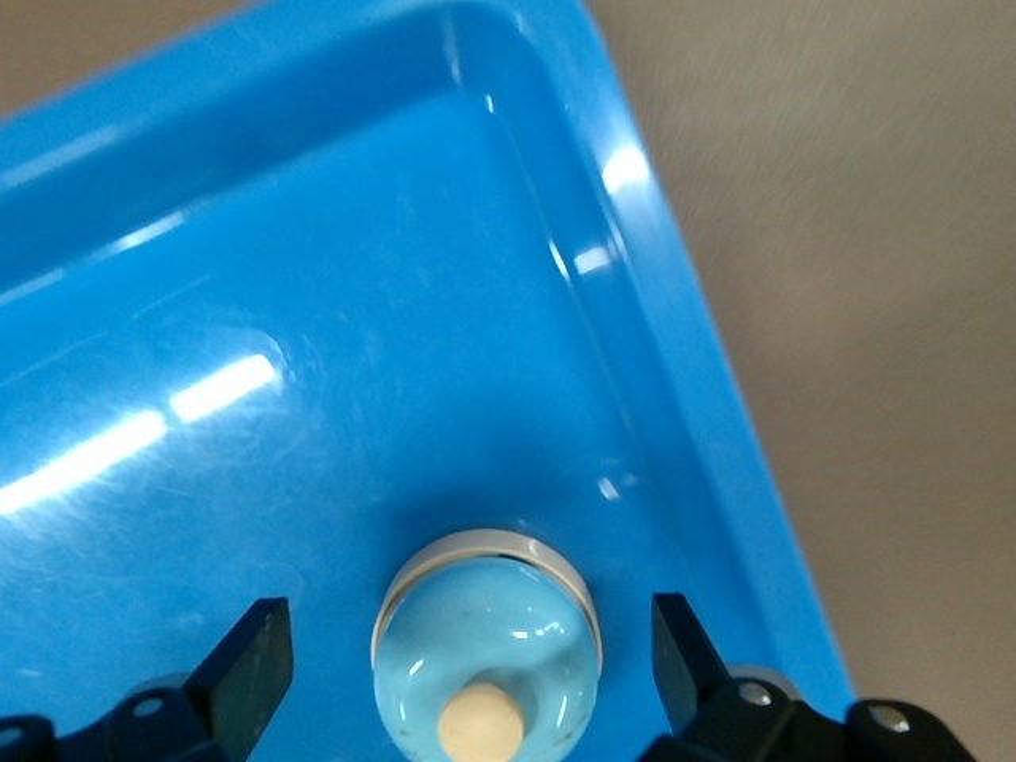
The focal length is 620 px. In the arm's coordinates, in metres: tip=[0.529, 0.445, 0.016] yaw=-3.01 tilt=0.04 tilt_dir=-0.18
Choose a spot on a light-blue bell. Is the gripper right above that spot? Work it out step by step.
Light-blue bell: pixel (484, 658)
Going straight down, the gripper lands at: (471, 607)
Offset right in the picture ≈ 0.005 m
Offset up in the picture ≈ -0.003 m
Picture right, in the arm's axes = (cos(yaw), sin(yaw)) = (cos(-3.01), sin(-3.01)) = (-0.991, -0.131)
Picture up, in the arm's axes = (-sin(yaw), cos(yaw)) = (0.131, -0.991)
Move = offset right × picture right + offset up × picture up = 0.005 × (-0.991, -0.131) + (-0.003) × (0.131, -0.991) = (-0.005, 0.002) m
New position = tip + move = (0.529, 0.445) + (-0.005, 0.002) = (0.524, 0.447) m
Distance to move = √((-0.005)² + 0.002²) = 0.005 m
Lined up (within 0.02 m)? 0.005 < 0.02, so yes
